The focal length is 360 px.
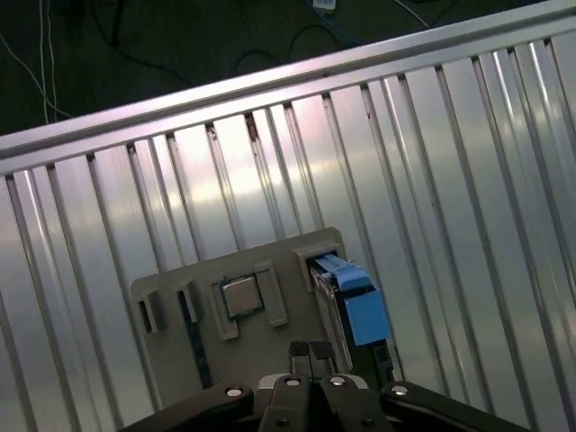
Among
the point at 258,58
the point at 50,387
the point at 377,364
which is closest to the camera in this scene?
the point at 377,364

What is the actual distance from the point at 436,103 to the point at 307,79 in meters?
0.134

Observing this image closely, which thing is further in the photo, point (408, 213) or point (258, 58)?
point (258, 58)

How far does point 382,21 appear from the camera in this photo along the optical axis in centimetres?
122.6

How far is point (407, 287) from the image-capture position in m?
0.358

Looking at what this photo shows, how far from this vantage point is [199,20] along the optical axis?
3.890 ft

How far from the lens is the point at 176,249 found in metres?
0.350

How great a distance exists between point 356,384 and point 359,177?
0.269m

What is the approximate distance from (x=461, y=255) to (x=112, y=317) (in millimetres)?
352

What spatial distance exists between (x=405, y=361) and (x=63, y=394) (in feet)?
1.111

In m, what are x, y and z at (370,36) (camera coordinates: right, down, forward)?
(0.292, -0.634, 1.223)

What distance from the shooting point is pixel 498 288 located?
0.364 meters

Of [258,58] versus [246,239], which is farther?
[258,58]

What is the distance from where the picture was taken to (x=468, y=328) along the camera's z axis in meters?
0.363

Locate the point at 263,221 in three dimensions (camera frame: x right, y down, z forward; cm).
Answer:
(-2.2, 0.2, 35.4)

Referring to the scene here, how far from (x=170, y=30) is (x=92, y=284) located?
1106 millimetres

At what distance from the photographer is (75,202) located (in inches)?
13.65

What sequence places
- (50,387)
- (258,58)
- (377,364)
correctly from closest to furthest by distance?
(377,364) < (50,387) < (258,58)

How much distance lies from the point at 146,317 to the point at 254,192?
15.3cm

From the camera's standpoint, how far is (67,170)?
347mm

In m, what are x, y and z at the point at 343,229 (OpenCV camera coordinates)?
(0.057, 0.009, 0.357)

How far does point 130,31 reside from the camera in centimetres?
117.8
